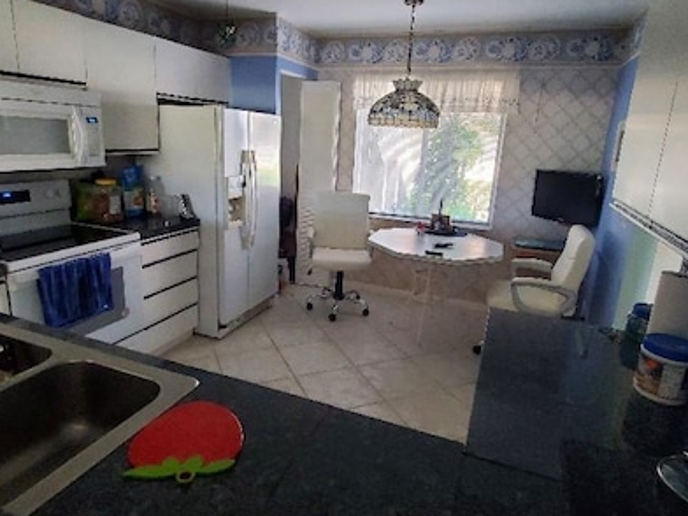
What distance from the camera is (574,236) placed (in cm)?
315

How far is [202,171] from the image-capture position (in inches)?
124

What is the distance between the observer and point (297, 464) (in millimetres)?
866

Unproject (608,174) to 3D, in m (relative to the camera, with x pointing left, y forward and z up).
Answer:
(-2.05, 3.56, 0.65)

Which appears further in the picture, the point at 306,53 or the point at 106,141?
the point at 306,53

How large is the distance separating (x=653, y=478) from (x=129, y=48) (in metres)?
3.29

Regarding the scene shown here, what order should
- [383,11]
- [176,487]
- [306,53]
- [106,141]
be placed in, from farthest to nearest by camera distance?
[306,53]
[383,11]
[106,141]
[176,487]

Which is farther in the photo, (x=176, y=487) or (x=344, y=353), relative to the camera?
(x=344, y=353)

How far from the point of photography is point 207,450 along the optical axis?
0.88 metres

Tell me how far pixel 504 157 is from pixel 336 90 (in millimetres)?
1660

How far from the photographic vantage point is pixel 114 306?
2640 millimetres

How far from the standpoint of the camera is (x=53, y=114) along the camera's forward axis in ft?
7.77

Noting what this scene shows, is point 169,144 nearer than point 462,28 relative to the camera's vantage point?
Yes

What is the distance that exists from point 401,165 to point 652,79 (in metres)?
3.25

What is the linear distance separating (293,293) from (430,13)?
2685 mm

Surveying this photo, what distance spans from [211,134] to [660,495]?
2.95 m

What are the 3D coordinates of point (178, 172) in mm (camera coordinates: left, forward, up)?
(1183, 3236, 607)

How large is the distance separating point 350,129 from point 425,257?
186 cm

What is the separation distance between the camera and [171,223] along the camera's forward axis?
310cm

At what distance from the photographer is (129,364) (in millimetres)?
1172

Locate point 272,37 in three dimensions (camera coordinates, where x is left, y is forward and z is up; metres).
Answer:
(0.58, 3.71, 1.80)

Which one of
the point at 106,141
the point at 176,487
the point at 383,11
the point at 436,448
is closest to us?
the point at 176,487

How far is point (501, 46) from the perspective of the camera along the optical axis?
3866mm
